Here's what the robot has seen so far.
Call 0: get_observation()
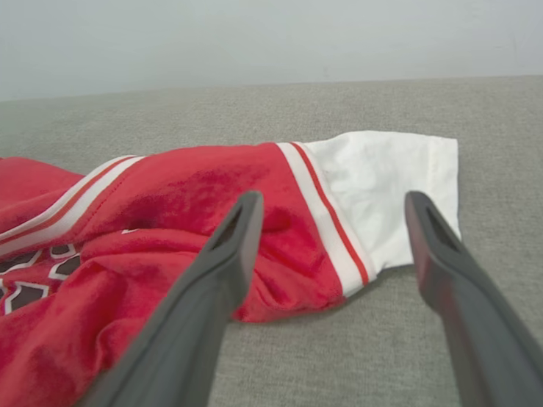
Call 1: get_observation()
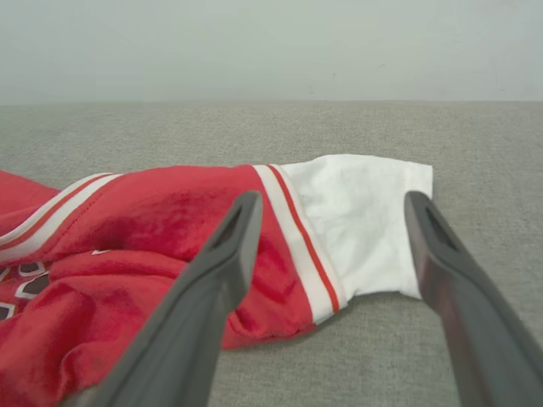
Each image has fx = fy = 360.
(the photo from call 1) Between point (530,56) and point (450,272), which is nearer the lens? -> point (450,272)
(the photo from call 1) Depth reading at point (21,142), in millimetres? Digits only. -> 399
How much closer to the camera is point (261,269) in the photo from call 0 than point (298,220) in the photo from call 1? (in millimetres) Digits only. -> 26
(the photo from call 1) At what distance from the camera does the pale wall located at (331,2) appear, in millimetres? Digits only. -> 454
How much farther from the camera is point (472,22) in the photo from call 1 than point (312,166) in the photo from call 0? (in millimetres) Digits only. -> 216
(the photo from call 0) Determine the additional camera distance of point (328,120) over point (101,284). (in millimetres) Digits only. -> 107
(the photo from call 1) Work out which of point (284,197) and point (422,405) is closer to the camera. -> point (422,405)
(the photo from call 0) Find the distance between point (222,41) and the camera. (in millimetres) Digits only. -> 551
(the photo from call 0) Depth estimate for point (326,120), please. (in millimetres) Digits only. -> 305
